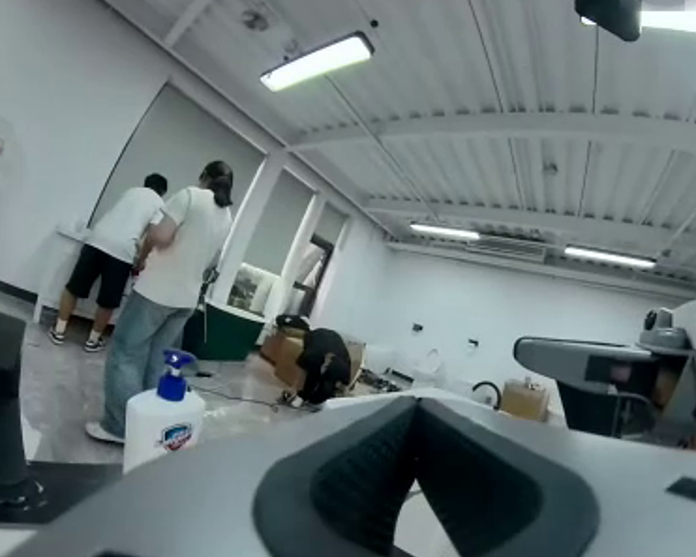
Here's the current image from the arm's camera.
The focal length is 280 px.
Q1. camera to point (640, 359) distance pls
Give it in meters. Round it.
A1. Roughly 0.13 meters.

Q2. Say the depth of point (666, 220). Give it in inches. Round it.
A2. Roughly 72 inches.

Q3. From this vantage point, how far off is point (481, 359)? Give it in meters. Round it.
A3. Roughly 3.90 meters.

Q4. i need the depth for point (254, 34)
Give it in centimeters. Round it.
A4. Roughly 205 centimeters.

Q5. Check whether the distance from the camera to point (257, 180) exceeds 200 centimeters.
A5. Yes.

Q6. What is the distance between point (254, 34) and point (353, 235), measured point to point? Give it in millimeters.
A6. Roughly 3359 millimeters.

